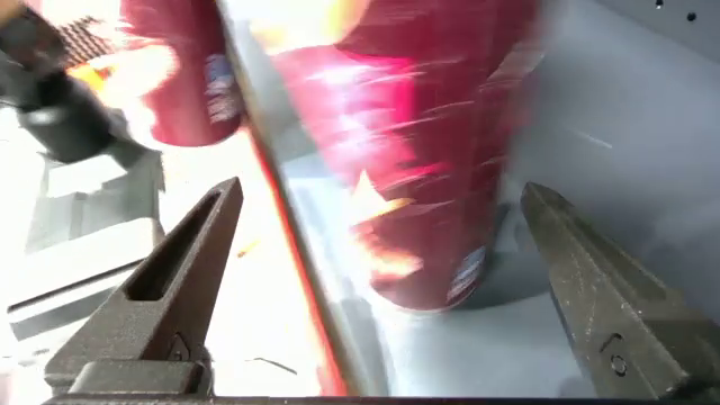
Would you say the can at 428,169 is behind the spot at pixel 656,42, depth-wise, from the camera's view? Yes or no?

No.

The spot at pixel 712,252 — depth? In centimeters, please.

Looks like 18.2 centimeters.

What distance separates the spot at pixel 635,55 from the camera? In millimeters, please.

Depth: 263 millimeters.

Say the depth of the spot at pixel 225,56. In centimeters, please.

Depth: 19.9 centimeters.

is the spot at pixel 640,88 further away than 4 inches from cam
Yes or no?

Yes.

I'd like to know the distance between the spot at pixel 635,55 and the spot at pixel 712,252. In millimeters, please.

About 155 millimeters, straight-line.

